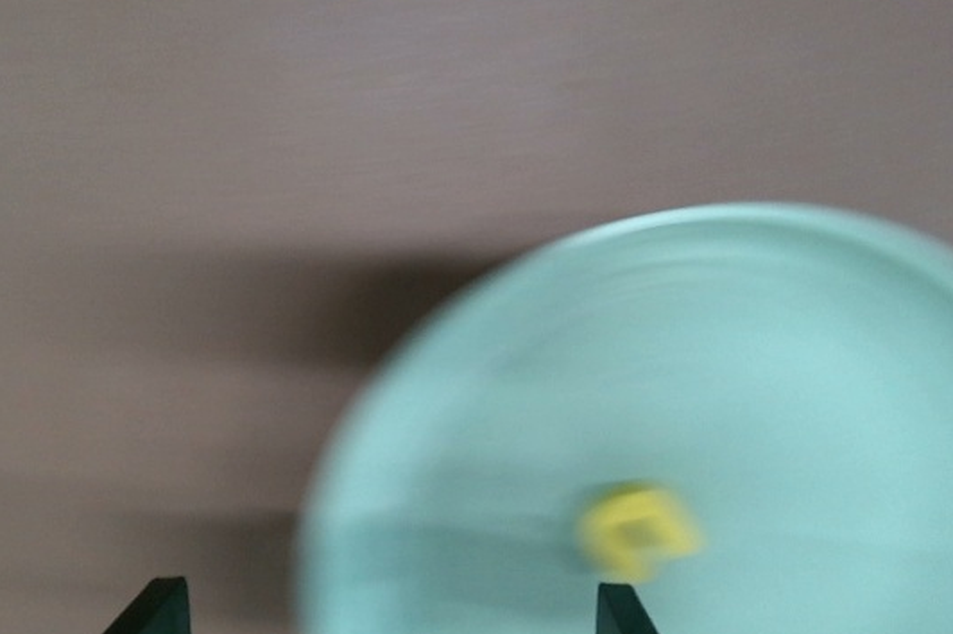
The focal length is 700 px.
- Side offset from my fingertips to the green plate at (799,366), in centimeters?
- From here, 10.5 cm right.
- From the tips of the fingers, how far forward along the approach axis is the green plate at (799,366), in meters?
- Roughly 0.024 m ahead of the tips.
